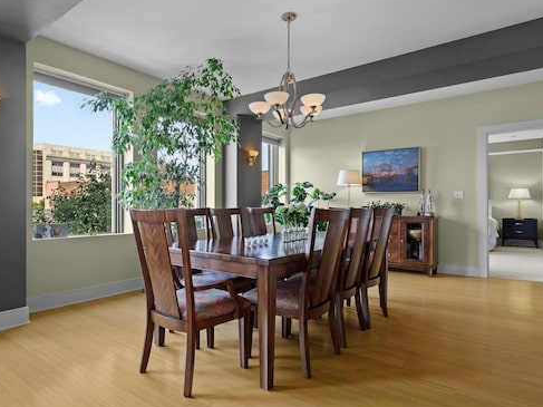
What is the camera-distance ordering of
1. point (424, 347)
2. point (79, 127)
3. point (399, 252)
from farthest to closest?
point (399, 252), point (79, 127), point (424, 347)

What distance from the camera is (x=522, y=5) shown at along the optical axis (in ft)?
10.8

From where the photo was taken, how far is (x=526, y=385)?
2167mm

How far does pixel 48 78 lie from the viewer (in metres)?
3.72

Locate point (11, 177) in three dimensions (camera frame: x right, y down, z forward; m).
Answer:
(-2.20, -0.22, 3.00)

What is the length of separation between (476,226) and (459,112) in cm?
170

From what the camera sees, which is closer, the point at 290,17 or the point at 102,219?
the point at 290,17

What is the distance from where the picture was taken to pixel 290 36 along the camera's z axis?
3.73 m

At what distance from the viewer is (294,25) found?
138 inches

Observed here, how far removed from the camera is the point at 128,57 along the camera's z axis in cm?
412

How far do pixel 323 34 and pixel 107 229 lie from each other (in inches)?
126

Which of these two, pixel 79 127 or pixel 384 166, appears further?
pixel 384 166

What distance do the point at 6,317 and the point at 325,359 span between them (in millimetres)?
2620

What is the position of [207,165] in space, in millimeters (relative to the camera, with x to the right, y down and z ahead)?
(-988, -582, 5657)

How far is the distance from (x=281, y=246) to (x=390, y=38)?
8.39ft

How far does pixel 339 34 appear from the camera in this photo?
12.1 feet

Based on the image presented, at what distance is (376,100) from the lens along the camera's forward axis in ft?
17.3

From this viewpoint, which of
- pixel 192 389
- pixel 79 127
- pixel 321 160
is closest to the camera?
pixel 192 389

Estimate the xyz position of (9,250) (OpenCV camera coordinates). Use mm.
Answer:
(-2220, 397, 2984)

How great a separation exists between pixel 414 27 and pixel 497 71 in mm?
1079

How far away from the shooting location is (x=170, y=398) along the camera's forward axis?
191 centimetres

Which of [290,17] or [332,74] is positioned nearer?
[290,17]

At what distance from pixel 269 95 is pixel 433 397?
257cm
